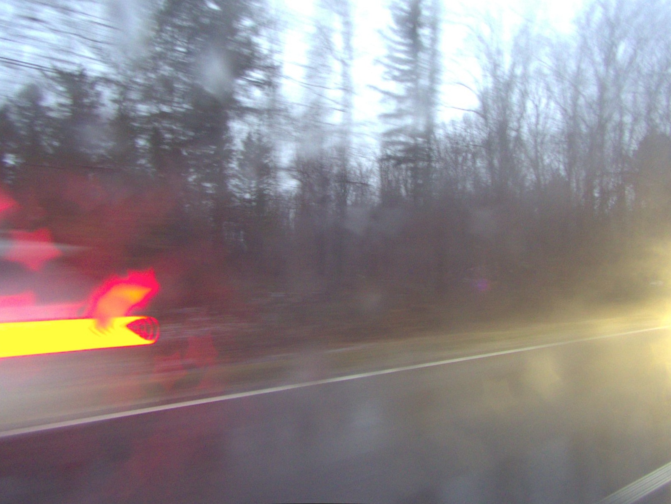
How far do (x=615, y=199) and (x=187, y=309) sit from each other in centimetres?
3442

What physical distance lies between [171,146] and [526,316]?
14.1 m

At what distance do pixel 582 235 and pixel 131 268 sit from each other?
22.2m

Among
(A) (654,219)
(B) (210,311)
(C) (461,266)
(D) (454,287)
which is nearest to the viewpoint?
(B) (210,311)

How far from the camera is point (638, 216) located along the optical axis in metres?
33.4

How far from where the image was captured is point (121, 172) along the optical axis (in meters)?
10.9

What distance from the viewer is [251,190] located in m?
19.7

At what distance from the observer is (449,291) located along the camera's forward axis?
15.1 m

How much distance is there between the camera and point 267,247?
63.5 feet

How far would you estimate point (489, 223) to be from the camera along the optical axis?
1915cm

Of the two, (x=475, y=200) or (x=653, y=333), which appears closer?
(x=653, y=333)

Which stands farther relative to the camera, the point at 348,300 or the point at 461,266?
the point at 461,266

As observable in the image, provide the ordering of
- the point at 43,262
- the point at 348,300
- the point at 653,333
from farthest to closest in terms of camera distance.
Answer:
the point at 348,300
the point at 653,333
the point at 43,262

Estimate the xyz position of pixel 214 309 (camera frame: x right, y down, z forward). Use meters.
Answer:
(-0.78, 0.36, 2.65)

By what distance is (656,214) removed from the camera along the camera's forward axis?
32.0 meters

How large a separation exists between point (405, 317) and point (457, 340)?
4.98m

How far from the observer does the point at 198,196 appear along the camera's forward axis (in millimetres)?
19295

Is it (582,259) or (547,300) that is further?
(582,259)

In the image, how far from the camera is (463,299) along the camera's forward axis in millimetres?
14919

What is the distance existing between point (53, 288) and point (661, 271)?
41613mm

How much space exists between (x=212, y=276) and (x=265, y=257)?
1689 centimetres

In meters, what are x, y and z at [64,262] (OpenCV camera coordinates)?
(-1.50, 0.06, 2.24)

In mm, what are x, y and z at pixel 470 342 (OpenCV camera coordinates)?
(2646, 1698, 8204)
